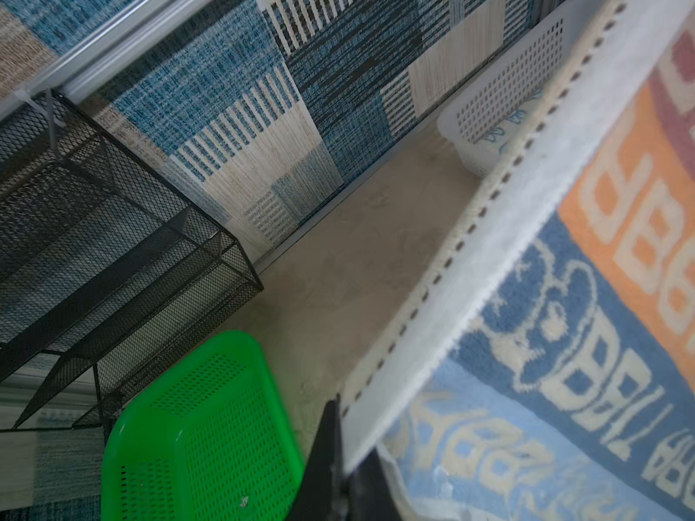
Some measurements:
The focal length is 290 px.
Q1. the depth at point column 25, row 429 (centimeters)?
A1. Roughly 45.3 centimeters.

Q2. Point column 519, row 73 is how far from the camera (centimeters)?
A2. Roughly 49.8 centimeters.

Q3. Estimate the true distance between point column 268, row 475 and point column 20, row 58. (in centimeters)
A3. Roughly 53.9 centimeters.

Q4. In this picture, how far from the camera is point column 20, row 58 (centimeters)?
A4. Roughly 28.0 centimeters.

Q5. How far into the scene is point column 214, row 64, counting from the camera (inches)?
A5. Roughly 15.2 inches.

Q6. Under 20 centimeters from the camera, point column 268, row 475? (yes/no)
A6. No.

